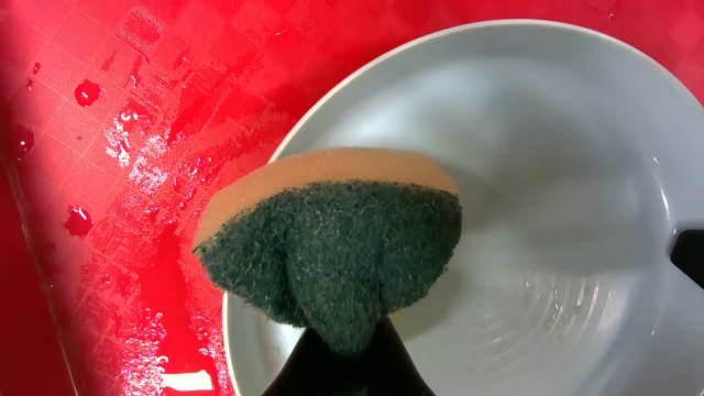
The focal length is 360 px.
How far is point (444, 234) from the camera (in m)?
0.075
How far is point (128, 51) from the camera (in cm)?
11.1
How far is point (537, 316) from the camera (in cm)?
14.0
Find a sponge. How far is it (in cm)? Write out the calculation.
Location: (328, 232)
Opposite edges: (249, 175), (429, 287)
Size in the image = √((429 - 249)² + (287 - 175)²) = 212 px
Real size ≈ 4.6 cm
Depth = focal length × real size / size in the image = 360 × 4.6 / 212 = 7.8 cm
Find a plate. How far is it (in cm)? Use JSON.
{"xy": [558, 122], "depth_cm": 12.8}
